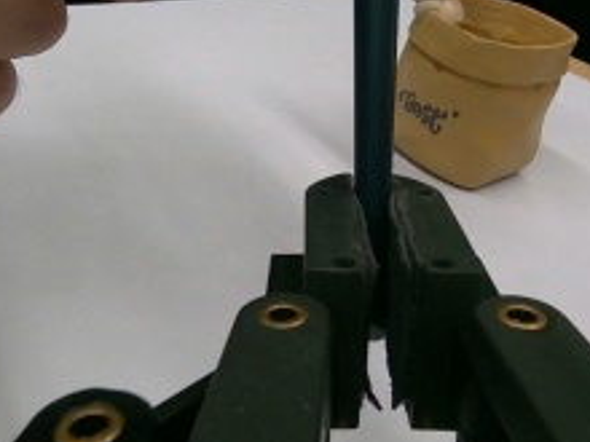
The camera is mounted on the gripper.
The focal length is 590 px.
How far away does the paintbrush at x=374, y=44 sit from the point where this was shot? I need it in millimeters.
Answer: About 78 millimeters.
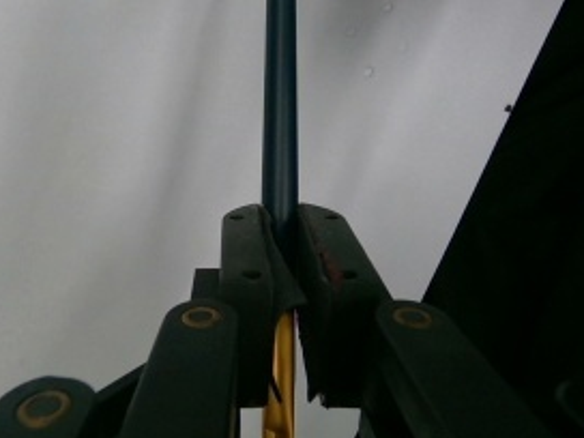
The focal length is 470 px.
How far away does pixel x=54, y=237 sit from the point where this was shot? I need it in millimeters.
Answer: About 158 millimeters.
